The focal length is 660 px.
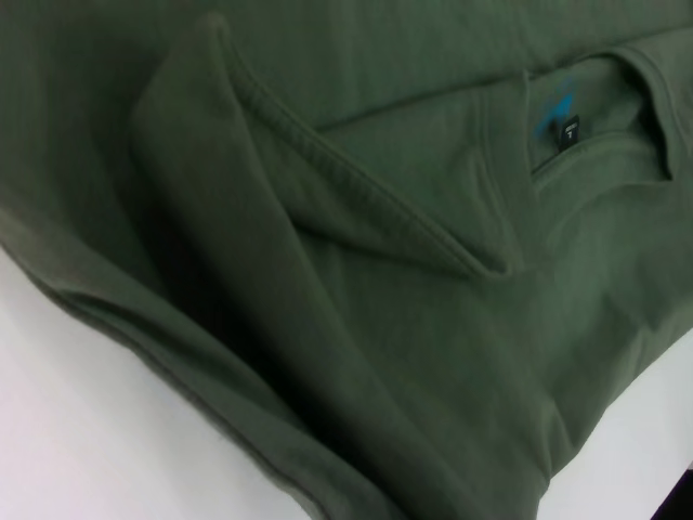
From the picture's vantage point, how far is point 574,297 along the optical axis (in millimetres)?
330

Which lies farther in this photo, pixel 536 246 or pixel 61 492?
pixel 536 246

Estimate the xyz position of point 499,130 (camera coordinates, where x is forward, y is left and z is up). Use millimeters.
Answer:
(302, -73, 61)

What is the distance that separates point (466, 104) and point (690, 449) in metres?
0.251

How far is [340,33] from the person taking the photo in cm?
25.3

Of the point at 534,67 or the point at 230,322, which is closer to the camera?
the point at 230,322

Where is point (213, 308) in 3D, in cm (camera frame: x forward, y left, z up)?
(20.7, 3.9, -1.4)

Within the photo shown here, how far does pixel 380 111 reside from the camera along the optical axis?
26.4 cm

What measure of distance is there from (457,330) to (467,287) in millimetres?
20

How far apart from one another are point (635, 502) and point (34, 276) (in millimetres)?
312

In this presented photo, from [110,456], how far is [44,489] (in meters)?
0.018

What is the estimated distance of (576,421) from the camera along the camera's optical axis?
0.310 meters

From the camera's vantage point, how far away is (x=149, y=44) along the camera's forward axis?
0.669 ft

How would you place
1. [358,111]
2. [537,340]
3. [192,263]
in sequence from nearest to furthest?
1. [192,263]
2. [358,111]
3. [537,340]

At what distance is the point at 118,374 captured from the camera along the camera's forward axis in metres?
0.184

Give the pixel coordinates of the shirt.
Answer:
[380,324]

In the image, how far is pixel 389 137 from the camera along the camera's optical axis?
260 mm

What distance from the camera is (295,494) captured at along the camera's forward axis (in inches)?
8.34
